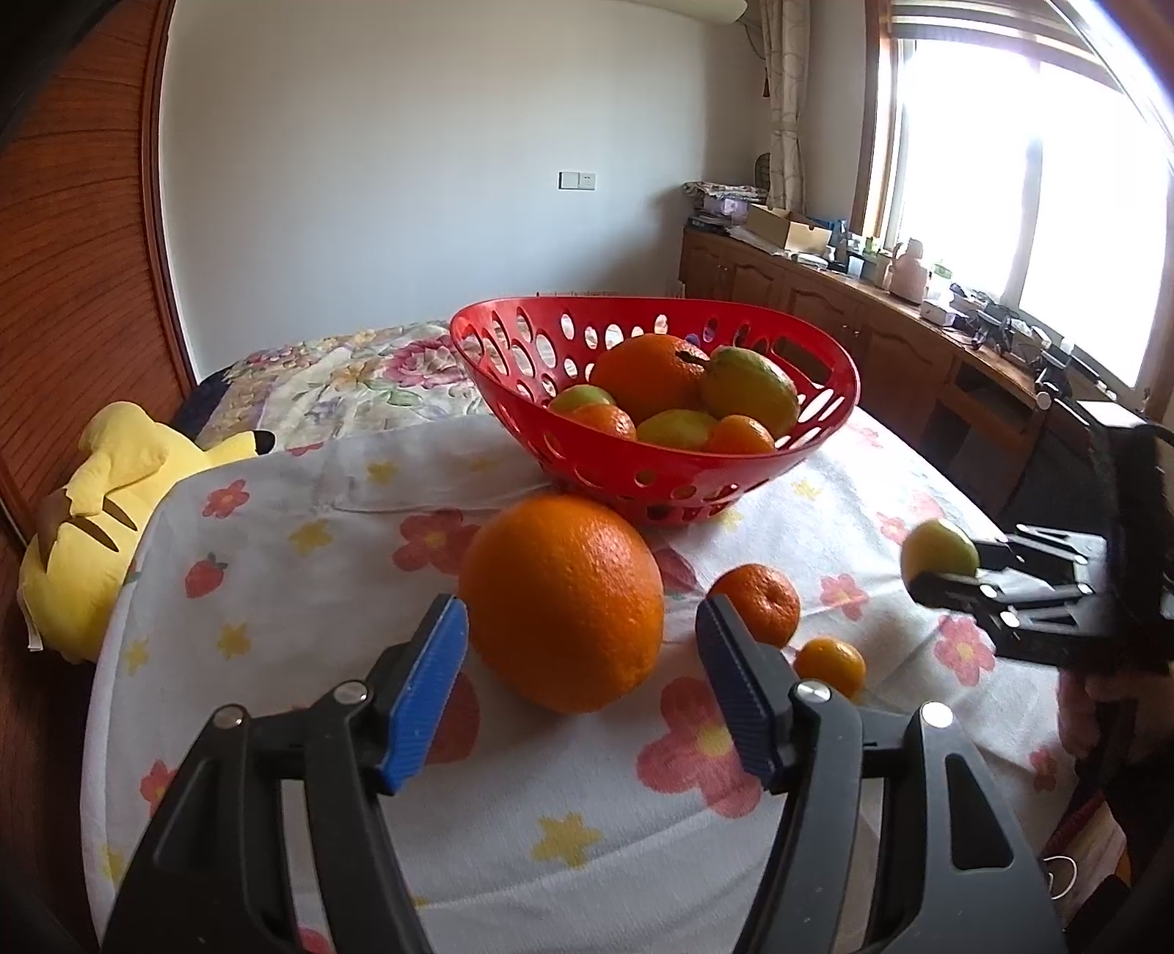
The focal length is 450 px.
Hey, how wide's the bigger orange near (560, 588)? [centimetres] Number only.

7.1

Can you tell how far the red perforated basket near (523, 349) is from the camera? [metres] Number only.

0.309

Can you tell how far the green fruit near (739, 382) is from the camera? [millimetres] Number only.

247

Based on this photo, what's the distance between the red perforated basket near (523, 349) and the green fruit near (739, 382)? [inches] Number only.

6.0

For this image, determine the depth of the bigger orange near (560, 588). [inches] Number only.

5.4

